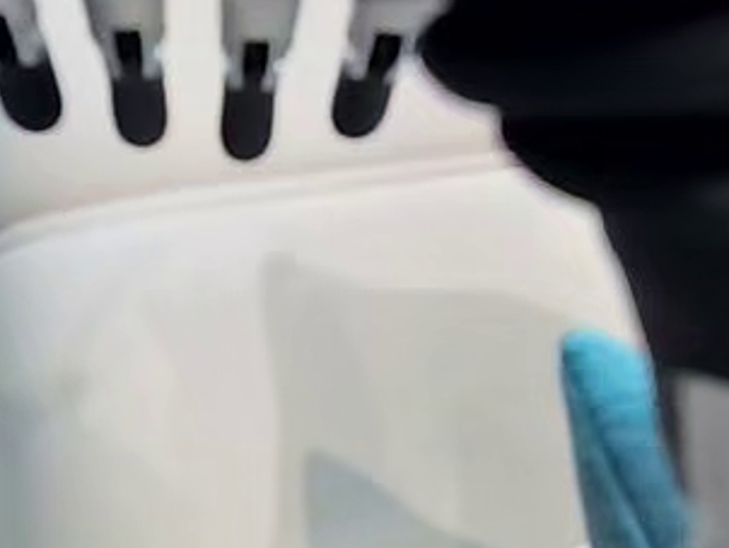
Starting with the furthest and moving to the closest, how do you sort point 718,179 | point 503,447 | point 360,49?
point 503,447 → point 360,49 → point 718,179

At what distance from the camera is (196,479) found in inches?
9.95

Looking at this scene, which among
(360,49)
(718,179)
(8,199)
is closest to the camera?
(718,179)

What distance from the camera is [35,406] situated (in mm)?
245

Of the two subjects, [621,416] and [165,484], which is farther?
[165,484]

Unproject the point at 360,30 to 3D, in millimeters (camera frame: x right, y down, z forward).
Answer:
(-1, -50, 151)

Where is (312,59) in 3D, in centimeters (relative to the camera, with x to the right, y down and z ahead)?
(-2.2, -8.7, 29.7)

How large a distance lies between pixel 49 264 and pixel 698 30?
0.782ft

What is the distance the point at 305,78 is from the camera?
0.293m

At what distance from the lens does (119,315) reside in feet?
0.816

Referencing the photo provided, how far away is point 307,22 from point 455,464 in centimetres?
19.3

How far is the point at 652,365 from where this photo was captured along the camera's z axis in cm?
8.7

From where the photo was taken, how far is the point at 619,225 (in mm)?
64

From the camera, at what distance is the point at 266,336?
0.892 feet

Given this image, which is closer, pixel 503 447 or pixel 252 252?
pixel 252 252

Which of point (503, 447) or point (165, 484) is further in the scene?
point (503, 447)

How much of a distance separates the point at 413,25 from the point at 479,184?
0.203m

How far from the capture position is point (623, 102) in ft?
0.175

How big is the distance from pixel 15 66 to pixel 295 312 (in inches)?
6.70

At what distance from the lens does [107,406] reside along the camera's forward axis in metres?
0.246

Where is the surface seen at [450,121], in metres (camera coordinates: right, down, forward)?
(0.036, -0.068, 0.339)

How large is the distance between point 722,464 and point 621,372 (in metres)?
0.081

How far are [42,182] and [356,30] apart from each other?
147 mm
